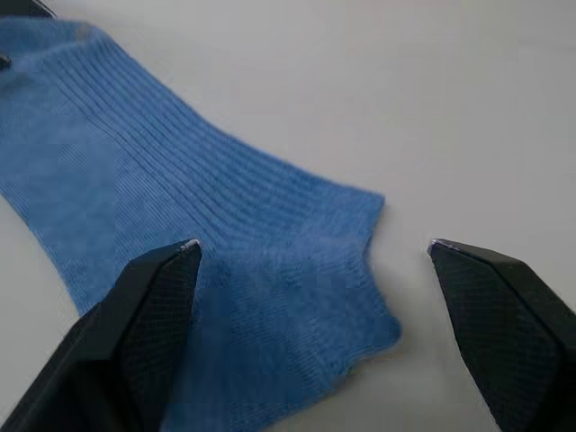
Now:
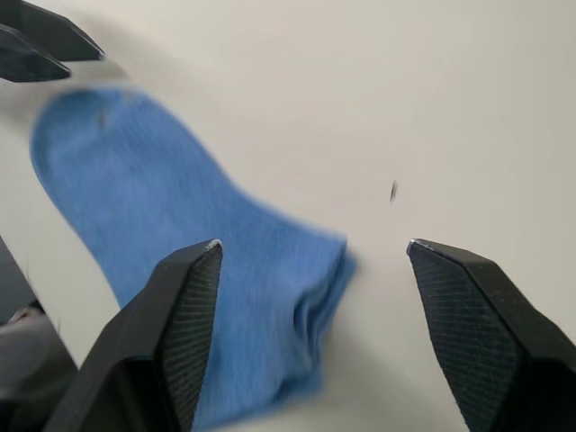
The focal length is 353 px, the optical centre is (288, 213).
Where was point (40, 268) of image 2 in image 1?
out of view
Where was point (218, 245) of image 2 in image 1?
on the gripper
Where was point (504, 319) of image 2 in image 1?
on the gripper
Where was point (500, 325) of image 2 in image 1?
on the gripper
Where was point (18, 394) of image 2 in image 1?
out of view
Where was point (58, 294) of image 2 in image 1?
out of view
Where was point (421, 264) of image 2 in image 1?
on the gripper
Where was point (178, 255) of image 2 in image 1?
on the gripper
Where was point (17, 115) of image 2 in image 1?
out of view
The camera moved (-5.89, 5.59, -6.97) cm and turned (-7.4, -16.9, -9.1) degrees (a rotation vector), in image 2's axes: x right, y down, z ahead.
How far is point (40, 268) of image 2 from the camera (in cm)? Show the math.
Match in image 1: out of view, so can't triangulate
Depth ~ 19.3 cm
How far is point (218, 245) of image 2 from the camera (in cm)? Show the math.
Match in image 1: it moves with the camera, so can't triangulate
Depth ~ 10.5 cm
